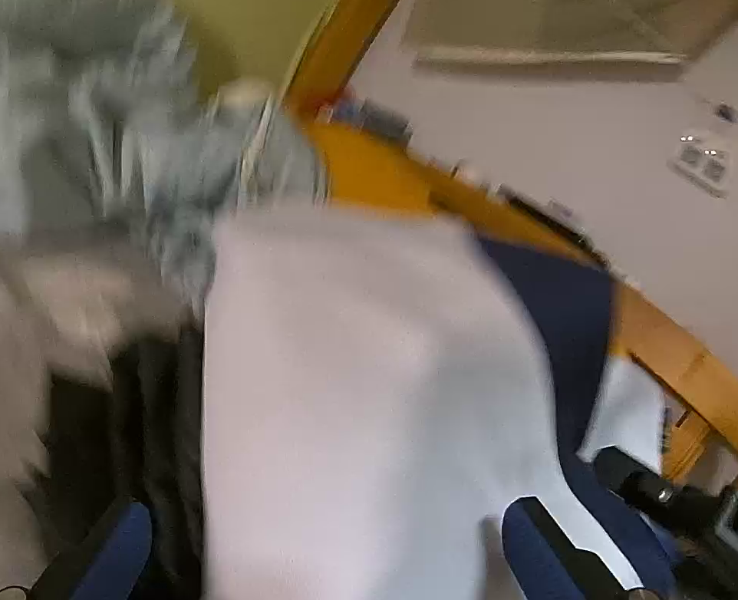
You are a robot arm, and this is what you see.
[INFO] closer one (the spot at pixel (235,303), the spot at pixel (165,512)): spot at pixel (165,512)
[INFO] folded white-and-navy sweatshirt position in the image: (365,406)
